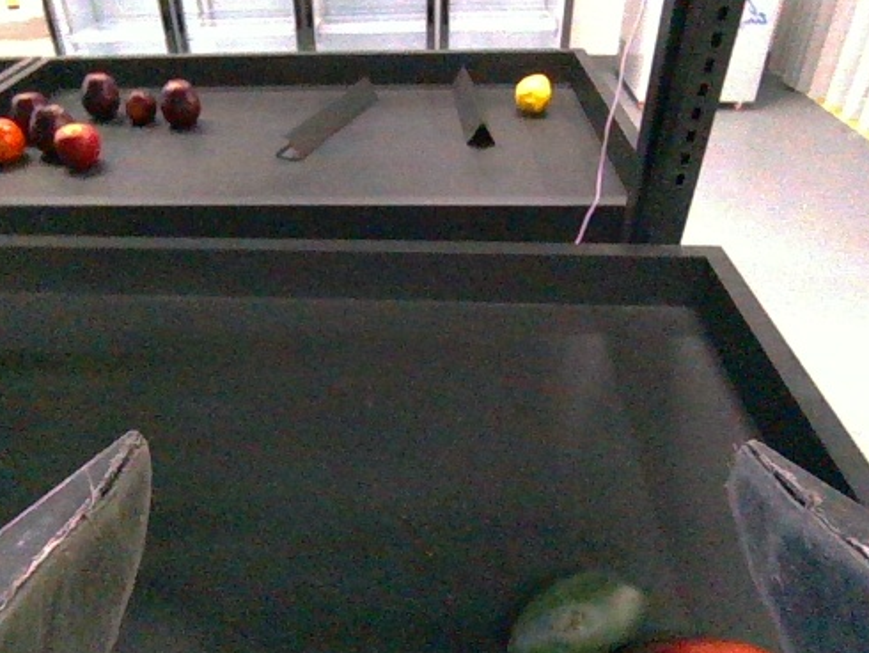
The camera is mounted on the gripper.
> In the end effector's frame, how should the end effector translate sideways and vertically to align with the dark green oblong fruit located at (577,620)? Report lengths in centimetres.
right 11.9 centimetres / down 33.8 centimetres
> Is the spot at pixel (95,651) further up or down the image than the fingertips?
down
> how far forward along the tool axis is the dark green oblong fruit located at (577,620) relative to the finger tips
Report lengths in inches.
approximately 8.6 inches
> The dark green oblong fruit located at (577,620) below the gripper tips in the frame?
yes
